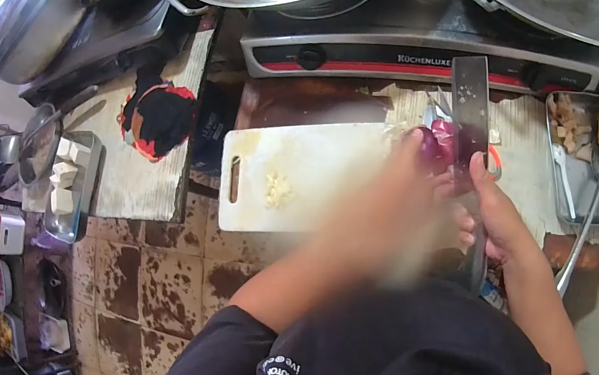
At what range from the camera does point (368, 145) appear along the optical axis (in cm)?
59.4

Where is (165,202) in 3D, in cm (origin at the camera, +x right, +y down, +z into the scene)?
(-26.9, 2.4, 63.7)

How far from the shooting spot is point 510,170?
0.52 meters

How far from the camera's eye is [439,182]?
389 millimetres

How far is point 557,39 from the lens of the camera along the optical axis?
0.45m

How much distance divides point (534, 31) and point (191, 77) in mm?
688

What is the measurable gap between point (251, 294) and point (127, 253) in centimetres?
165.7

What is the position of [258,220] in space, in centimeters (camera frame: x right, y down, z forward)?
(-7.8, 6.1, 63.7)

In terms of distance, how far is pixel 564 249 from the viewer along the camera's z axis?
0.46 metres

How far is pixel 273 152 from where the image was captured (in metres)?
0.65

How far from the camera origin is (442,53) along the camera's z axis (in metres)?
0.54

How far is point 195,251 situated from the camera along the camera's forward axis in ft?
4.94

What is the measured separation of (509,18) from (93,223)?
7.293 feet

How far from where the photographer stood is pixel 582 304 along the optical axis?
24.37 inches

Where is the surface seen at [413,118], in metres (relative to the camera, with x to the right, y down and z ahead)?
(0.204, -0.129, 0.586)
